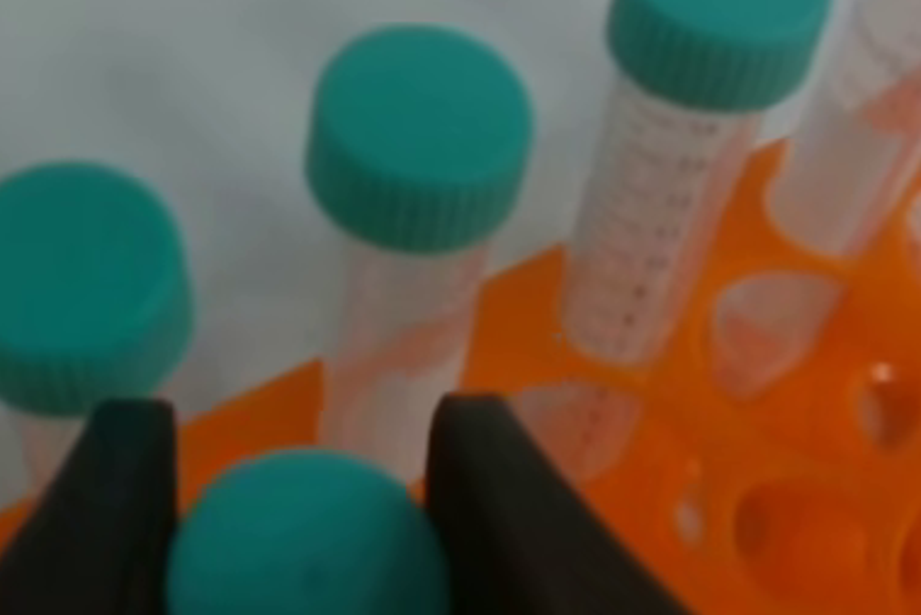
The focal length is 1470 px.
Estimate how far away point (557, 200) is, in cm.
28.5
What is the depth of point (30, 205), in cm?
13.3
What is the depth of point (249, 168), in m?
0.29
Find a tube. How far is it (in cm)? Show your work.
Pixel: (304, 589)
Edges: (166, 584), (445, 584)
Size in the image = 445 - 166 = 279 px
True size ≈ 1.9 cm
Distance = focal length × true size / size in the image = 1470 × 1.9 / 279 = 10.0 cm
